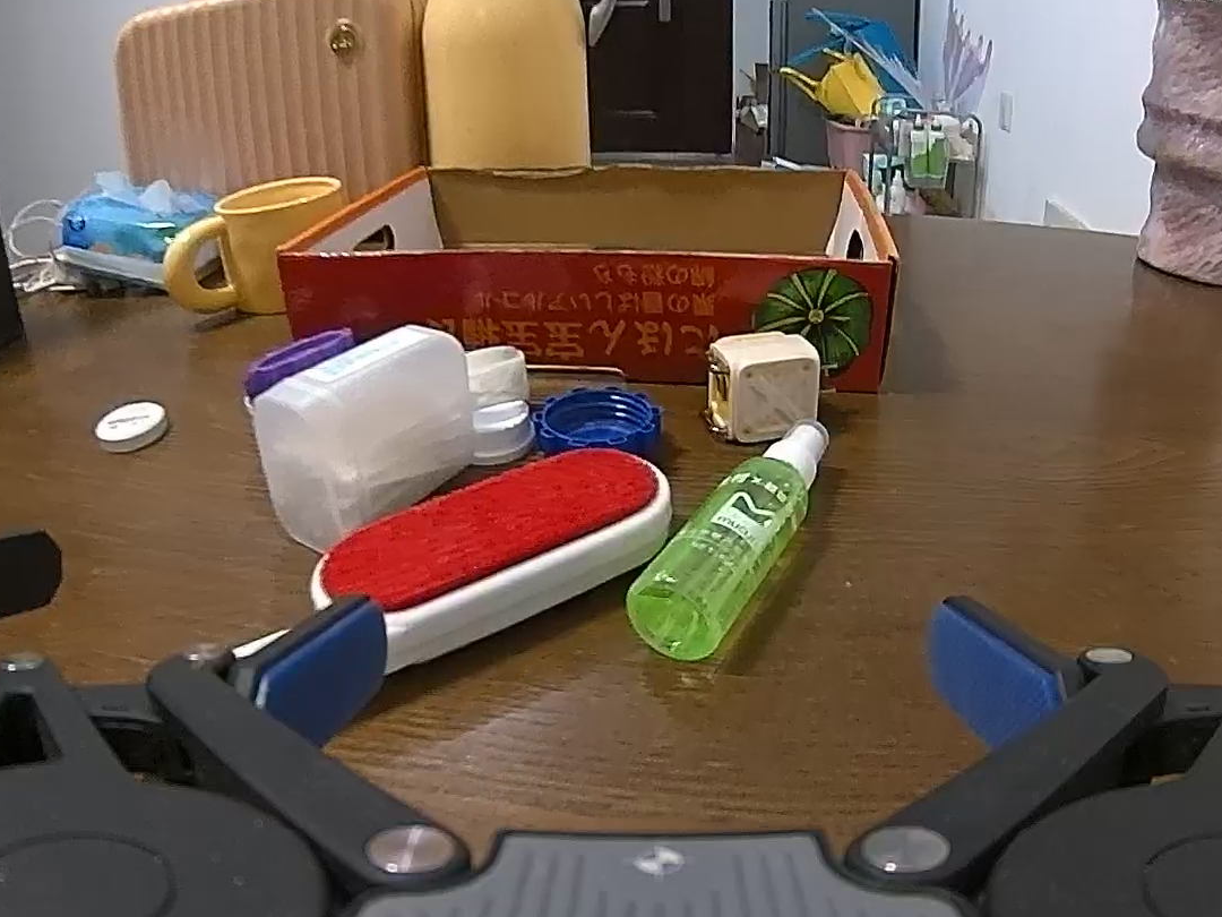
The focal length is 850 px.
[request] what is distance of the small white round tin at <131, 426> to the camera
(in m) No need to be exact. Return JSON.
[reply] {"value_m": 0.38}
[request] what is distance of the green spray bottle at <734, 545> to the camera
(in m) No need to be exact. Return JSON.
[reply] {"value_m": 0.27}
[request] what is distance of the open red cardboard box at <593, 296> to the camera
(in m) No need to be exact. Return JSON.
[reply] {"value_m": 0.41}
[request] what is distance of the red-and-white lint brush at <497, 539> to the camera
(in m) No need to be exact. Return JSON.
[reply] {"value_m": 0.27}
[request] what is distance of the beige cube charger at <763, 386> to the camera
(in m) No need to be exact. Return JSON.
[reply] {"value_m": 0.37}
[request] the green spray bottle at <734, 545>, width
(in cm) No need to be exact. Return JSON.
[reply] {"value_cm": 3}
